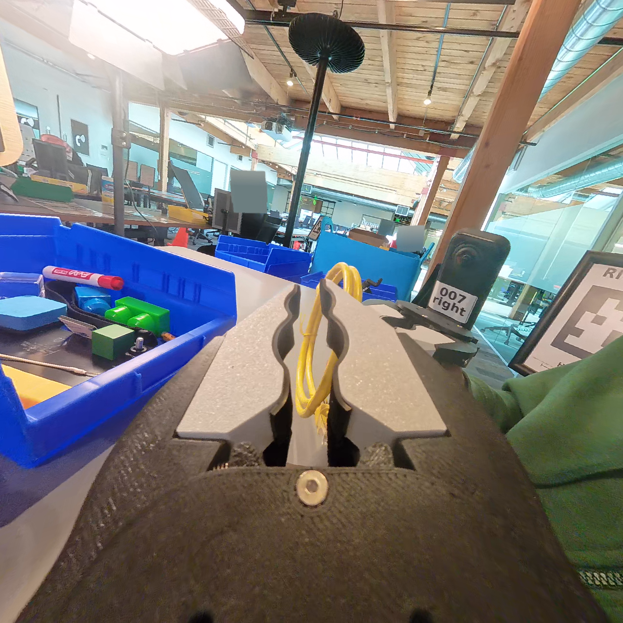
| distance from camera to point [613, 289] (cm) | 53 |
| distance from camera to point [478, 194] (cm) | 149 |
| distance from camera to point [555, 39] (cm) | 124 |
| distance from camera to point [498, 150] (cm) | 142 |
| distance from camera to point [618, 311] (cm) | 51 |
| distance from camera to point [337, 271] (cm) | 16 |
